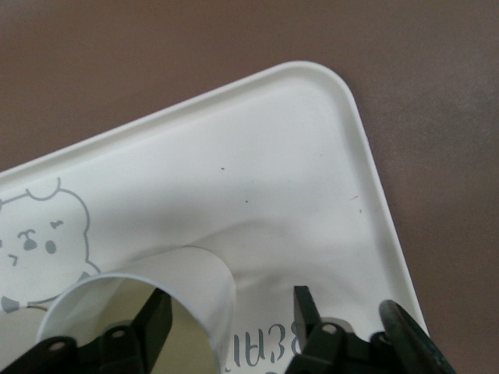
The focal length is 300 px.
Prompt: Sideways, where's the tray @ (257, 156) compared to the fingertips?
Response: Right by 0.6 inches.

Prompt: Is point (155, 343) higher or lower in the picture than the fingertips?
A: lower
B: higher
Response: A

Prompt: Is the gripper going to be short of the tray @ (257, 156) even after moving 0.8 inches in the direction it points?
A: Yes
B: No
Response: A

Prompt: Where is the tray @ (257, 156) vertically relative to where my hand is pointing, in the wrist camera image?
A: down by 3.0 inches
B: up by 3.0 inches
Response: B

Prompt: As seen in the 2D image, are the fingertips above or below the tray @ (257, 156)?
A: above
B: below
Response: B

